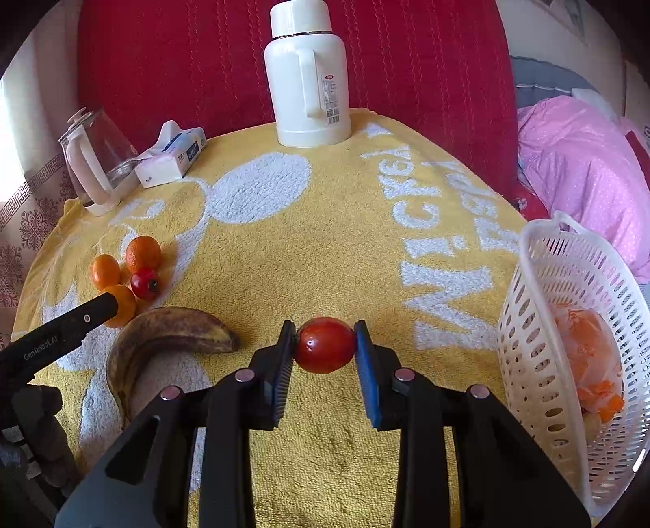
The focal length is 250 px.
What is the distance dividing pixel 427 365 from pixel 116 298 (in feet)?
0.774

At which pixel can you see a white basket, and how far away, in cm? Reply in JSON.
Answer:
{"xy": [528, 309], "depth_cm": 7.5}

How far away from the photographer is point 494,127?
677 millimetres

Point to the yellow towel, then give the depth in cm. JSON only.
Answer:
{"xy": [325, 244], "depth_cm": 20.6}

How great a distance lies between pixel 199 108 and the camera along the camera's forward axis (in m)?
0.600

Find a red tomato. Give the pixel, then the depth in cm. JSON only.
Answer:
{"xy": [323, 346], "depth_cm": 10.3}

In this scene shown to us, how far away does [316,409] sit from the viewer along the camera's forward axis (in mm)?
123

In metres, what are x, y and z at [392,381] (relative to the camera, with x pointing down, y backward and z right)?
(0.039, -0.075, 0.024)

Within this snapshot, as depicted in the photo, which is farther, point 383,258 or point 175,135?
point 175,135

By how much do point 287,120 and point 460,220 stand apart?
0.278 m

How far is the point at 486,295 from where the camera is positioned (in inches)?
6.11

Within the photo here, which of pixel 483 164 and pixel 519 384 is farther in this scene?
pixel 483 164

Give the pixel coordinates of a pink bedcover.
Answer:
(581, 163)

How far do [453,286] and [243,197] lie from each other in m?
0.228

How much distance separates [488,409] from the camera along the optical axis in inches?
2.16

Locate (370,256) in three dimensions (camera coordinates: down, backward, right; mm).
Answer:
(-8, -193, 38)

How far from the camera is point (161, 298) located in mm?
185

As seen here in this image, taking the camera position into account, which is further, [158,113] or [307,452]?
[158,113]

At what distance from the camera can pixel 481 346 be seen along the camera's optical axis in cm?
13.1

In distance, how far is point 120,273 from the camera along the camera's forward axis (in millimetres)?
212

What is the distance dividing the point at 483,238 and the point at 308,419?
0.199 meters
